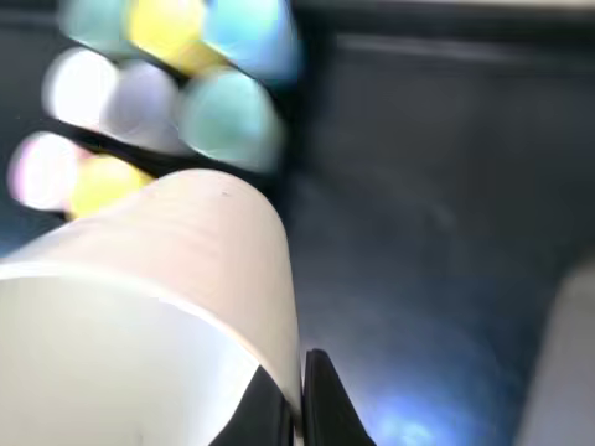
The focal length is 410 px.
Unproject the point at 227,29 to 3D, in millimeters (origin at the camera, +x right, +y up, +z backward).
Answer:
(-56, 155, -325)

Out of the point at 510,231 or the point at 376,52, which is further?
the point at 376,52

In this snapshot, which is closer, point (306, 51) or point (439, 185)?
point (439, 185)

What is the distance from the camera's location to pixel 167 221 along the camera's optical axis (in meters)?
0.103

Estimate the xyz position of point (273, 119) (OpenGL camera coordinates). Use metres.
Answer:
(-0.021, 0.089, -0.349)

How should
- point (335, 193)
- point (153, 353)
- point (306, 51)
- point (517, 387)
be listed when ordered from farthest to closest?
1. point (306, 51)
2. point (335, 193)
3. point (517, 387)
4. point (153, 353)

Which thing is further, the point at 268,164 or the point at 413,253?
the point at 268,164

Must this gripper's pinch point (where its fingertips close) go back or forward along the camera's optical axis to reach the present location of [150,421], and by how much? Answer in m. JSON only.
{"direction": "forward", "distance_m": 0.027}

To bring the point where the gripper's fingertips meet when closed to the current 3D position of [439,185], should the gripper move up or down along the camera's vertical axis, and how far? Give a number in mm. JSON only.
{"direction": "up", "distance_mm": 67}

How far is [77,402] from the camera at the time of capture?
0.384 ft

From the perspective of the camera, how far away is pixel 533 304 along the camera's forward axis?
1.006 feet

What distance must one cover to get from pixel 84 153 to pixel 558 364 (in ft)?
1.489

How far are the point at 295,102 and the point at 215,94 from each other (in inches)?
3.68

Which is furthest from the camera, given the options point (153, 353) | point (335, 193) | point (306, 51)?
point (306, 51)

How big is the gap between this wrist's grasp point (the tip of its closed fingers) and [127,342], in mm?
65

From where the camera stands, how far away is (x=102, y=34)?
0.375 meters

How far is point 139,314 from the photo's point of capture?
0.136 m

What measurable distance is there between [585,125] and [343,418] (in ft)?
1.127

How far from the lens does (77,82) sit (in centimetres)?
38.9

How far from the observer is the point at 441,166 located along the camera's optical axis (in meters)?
0.342

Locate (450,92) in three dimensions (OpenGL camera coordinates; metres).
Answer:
(0.131, 0.112, -0.348)

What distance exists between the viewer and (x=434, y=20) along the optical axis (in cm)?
35.9

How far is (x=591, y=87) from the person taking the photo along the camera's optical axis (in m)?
0.314

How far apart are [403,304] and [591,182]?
0.169 metres

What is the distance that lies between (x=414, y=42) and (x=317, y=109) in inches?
4.06

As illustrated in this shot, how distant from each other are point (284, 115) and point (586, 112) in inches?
9.79

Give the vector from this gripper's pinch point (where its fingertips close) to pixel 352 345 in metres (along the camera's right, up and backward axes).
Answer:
(0.047, -0.068, -0.247)
